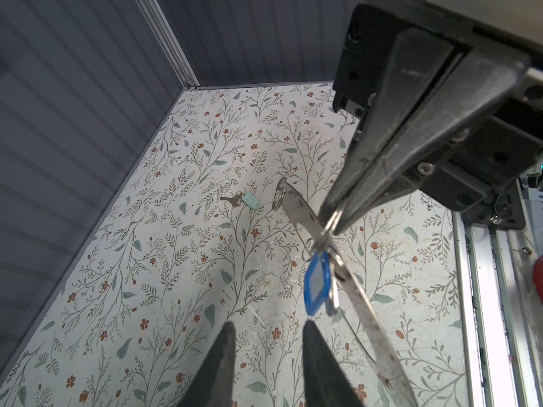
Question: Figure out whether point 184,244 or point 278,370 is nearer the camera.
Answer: Point 278,370, I think.

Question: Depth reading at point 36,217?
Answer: 0.459m from the camera.

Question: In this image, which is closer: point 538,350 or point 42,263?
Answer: Point 538,350 is closer to the camera.

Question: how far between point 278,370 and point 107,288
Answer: Roughly 0.365m.

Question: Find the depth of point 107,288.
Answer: Close to 0.449m.

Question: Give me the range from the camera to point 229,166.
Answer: Somewhere near 0.532m.

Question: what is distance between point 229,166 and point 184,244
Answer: Close to 0.192m.

